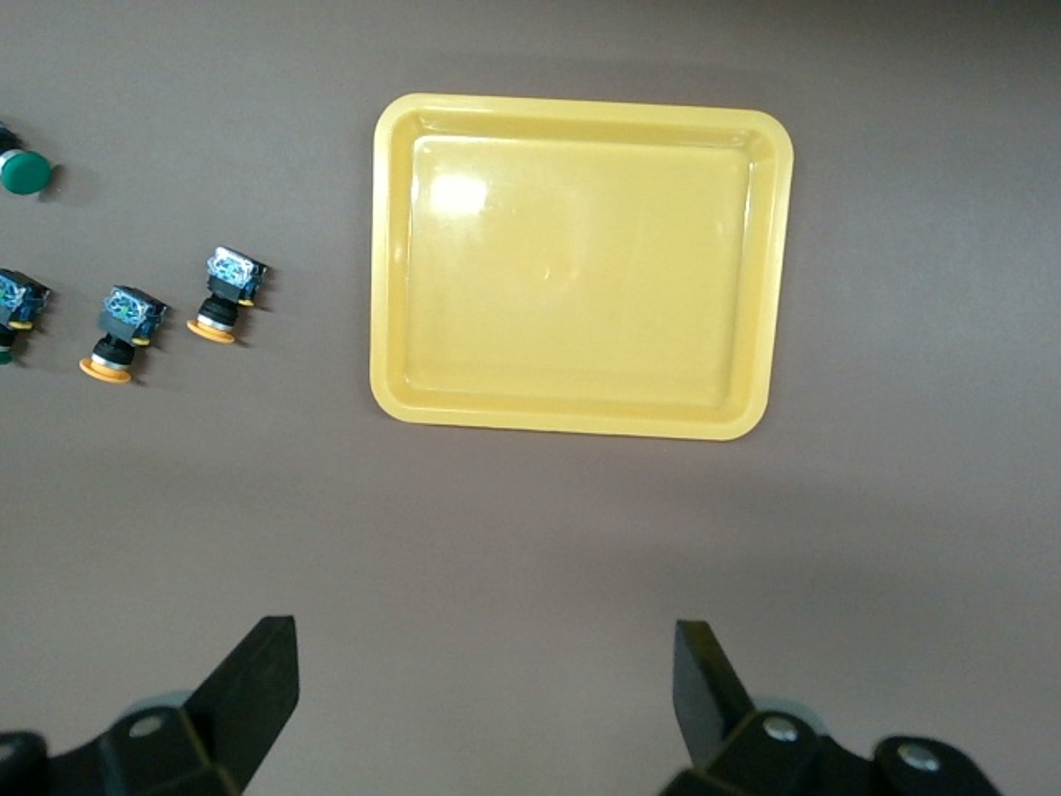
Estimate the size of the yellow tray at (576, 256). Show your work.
Real size ≈ 33.8 cm
Edge pixels: (374, 256), (779, 277)
Size in pixels = √((779 - 374)² + (277 - 256)²) = 406 px
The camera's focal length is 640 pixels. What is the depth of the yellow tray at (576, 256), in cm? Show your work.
Distance from the camera = focal length × real size / size in pixels = 640 × 33.8 / 406 = 53.3 cm
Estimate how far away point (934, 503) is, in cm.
57.4
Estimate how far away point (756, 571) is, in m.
0.588
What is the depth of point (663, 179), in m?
0.539
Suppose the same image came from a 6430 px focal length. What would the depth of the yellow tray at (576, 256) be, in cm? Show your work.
Distance from the camera = focal length × real size / size in pixels = 6430 × 33.8 / 406 = 535.3 cm
